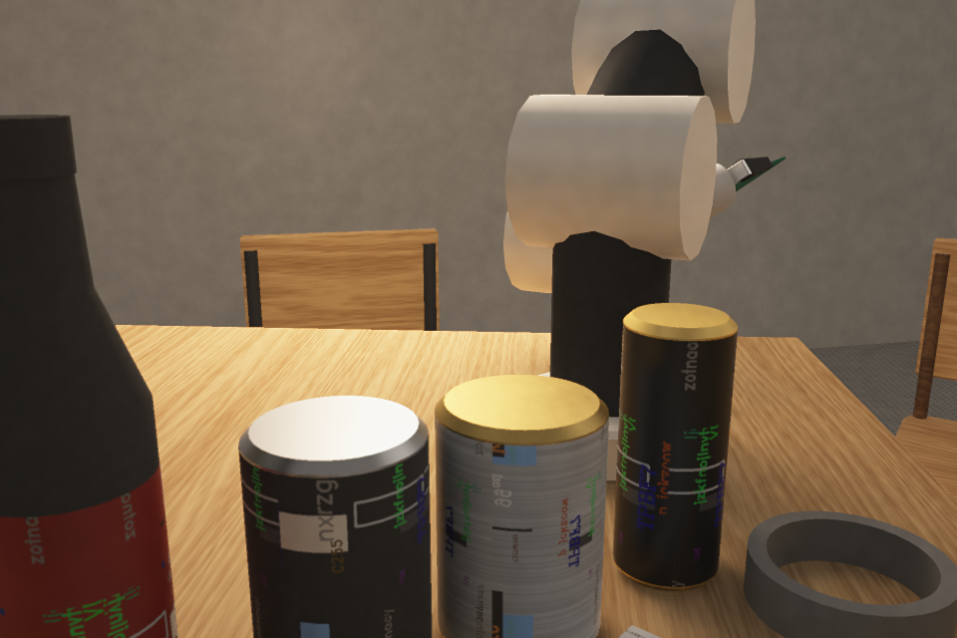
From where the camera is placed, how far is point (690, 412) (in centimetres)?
39.9

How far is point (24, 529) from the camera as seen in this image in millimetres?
264

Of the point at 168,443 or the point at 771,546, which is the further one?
the point at 168,443

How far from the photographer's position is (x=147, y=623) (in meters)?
0.292

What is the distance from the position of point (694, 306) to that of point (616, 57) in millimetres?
224

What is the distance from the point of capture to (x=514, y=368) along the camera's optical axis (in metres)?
0.757

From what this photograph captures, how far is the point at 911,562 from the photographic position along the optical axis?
42.7 cm

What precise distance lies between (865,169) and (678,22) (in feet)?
11.650

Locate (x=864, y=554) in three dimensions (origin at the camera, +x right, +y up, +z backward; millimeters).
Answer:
(197, -120, -447)

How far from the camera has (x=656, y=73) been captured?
0.555 metres

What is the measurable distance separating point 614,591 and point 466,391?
0.435 ft

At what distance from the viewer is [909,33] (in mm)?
3629

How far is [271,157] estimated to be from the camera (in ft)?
10.558

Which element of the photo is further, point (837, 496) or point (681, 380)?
point (837, 496)

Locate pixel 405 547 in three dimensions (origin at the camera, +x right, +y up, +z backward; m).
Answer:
(-0.028, -0.087, -0.334)

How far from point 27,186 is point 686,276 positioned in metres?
3.594

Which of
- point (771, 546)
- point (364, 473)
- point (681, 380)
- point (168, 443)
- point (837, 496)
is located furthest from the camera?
point (168, 443)

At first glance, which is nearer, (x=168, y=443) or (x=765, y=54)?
(x=168, y=443)

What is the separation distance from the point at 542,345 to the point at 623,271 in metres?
0.298

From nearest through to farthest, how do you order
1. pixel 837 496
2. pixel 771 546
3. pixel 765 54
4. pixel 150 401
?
1. pixel 150 401
2. pixel 771 546
3. pixel 837 496
4. pixel 765 54

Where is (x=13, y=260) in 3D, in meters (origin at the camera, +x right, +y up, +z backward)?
(-0.136, 0.017, -0.257)

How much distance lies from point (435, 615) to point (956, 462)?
1583 millimetres

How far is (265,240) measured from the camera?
6.051 ft
